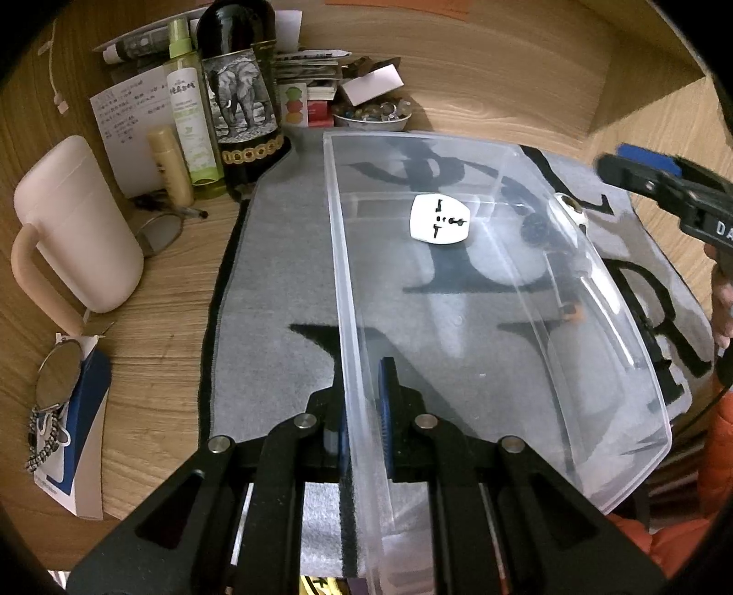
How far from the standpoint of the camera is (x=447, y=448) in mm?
65

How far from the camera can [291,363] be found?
16.4 centimetres

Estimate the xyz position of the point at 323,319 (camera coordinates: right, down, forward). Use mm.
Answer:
(-29, 15, 182)

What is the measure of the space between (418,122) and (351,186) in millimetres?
279

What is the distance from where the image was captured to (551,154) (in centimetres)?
36.7

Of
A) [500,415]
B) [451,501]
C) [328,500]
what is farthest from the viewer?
[500,415]

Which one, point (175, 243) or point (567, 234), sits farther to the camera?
point (175, 243)

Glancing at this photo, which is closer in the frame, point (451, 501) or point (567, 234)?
point (451, 501)

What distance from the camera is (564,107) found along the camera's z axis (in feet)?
1.13

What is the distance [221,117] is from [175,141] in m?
0.07

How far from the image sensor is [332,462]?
65 millimetres

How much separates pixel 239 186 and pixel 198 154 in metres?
0.07

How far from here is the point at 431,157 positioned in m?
0.20

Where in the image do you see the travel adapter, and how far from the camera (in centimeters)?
[441,219], 19.3 centimeters

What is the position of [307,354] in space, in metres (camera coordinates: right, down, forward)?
(-0.037, 0.035, 0.168)

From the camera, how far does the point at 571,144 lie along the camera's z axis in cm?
41.0

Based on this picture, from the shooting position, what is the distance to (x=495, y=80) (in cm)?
32.3

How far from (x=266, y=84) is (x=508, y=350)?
284mm
